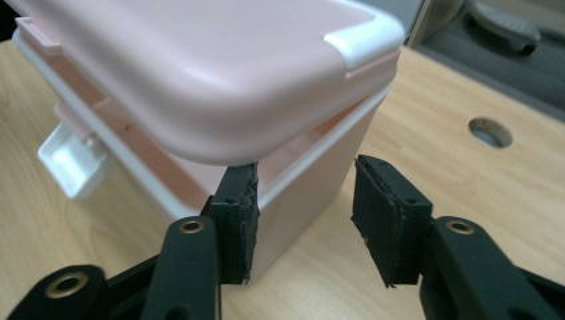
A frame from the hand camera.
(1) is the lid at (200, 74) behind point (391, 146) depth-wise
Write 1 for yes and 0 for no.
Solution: 0
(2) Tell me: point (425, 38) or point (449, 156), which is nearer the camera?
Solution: The closer one is point (449, 156).
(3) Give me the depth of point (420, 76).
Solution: Close to 40.4cm.
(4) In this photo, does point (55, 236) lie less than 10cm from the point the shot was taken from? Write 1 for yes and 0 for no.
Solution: 0
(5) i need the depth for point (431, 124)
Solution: It's 34.6cm away.
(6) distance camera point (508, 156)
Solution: It's roughly 32.2cm from the lens.
